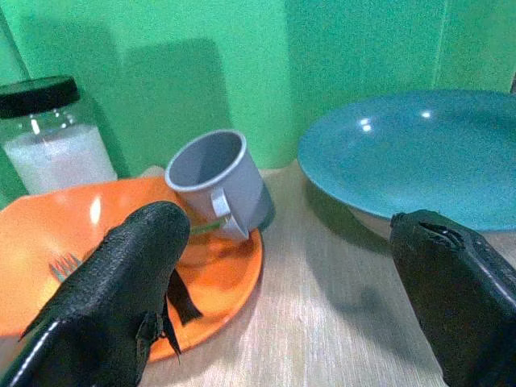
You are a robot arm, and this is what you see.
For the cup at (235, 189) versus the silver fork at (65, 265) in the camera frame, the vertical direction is up.
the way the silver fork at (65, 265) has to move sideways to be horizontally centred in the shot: right.
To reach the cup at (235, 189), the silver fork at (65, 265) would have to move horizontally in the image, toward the right.
